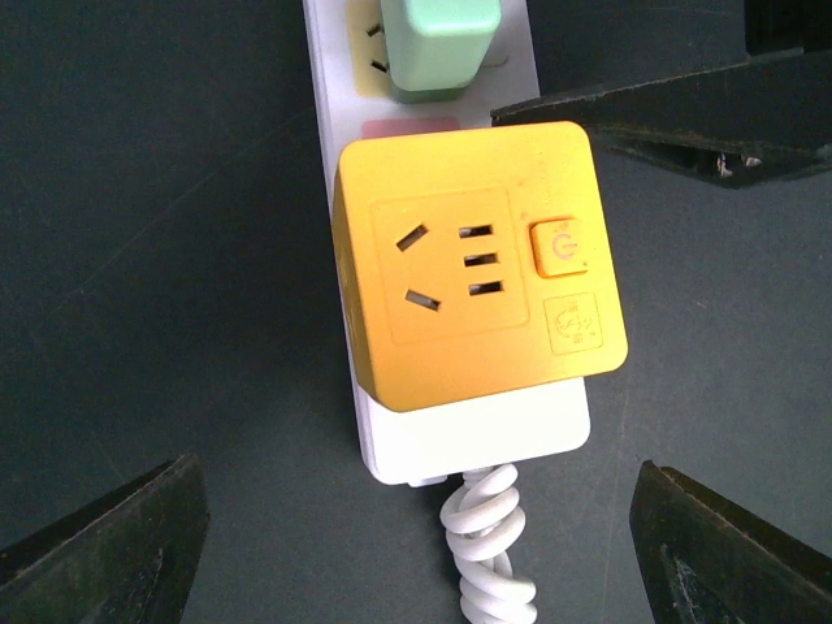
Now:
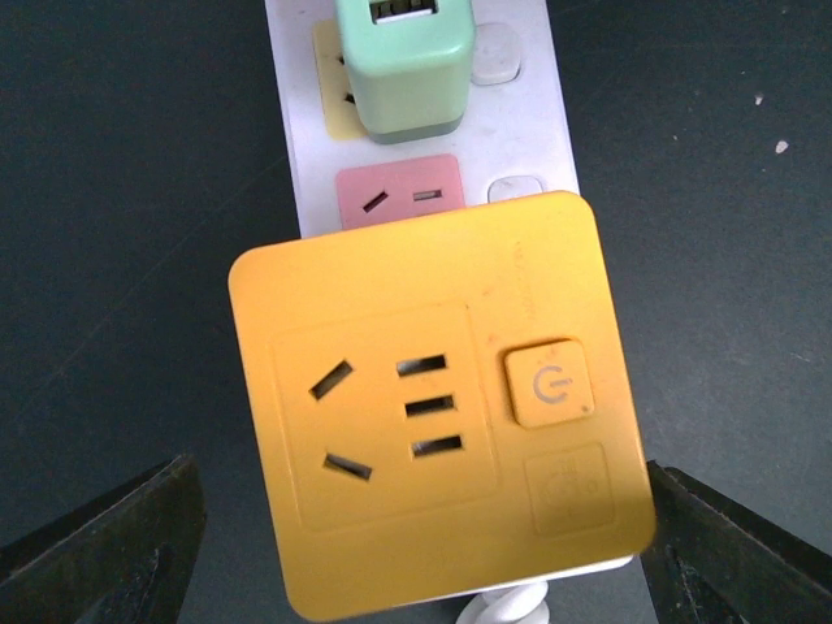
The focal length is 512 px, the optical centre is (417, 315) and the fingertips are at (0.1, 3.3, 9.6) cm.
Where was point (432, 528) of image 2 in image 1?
[482, 346]
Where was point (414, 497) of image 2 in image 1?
[469, 323]
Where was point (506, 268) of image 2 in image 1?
[533, 168]
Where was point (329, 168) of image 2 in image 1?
[356, 118]
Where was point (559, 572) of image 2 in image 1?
[566, 381]
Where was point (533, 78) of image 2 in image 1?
[517, 64]
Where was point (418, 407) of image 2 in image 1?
[473, 260]
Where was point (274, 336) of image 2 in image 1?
[373, 203]
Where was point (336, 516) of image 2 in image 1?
[414, 335]
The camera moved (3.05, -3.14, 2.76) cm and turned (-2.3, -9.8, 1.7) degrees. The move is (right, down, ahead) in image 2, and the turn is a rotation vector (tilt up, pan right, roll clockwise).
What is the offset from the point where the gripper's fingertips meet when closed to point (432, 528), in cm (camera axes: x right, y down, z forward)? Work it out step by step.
Same point in image 1: (482, 346)
Lens distortion: small
With the camera's turn undone = (482, 346) rotated by (2.3, 9.8, -1.7) degrees = (574, 323)
Shift in y = 323 − 528 = -205 px
Pixels from centre = 323 − 315 = 8 px
Depth = (focal length × move down − pixels from centre × move ahead) / shift = (512 × (-3.14) − 8 × 2.76) / (-205) = (-1607.68 − 22.08) / (-205) = -1629.76 / (-205) = 8.0 cm
Right of the camera = (x − centre x) × depth / focal length = (432 − 417) × 8.0 / 512 = 0.2 cm
Down from the camera = (y − centre y) × depth / focal length = (528 − 315) × 8.0 / 512 = 3.3 cm
Offset = (right, down, depth) − fingertips = (0.2, 3.3, 8.0) − (0.1, 3.3, 9.6) = (0.1, 0.0, -1.6) cm
Between the fingers? yes
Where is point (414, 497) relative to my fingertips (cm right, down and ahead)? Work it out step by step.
Same point in image 1: (469, 323)
Lens distortion: small
With the camera's turn undone = (469, 323) rotated by (2.3, 9.8, -1.7) degrees = (560, 299)
Shift in y = 299 − 497 = -198 px
Pixels from centre = 299 − 315 = -16 px
Depth = (focal length × move down − pixels from centre × move ahead) / shift = (512 × (-3.14) − (-16) × 2.76) / (-198) = (-1607.68 − (-44.16)) / (-198) = -1563.52 / (-198) = 7.9 cm
Right of the camera = (x − centre x) × depth / focal length = (414 − 417) × 7.9 / 512 = 0.0 cm
Down from the camera = (y − centre y) × depth / focal length = (497 − 315) × 7.9 / 512 = 2.8 cm
Offset = (right, down, depth) − fingertips = (0.0, 2.8, 7.9) − (0.1, 3.3, 9.6) = (-0.1, -0.5, -1.7) cm
Between the fingers? maybe
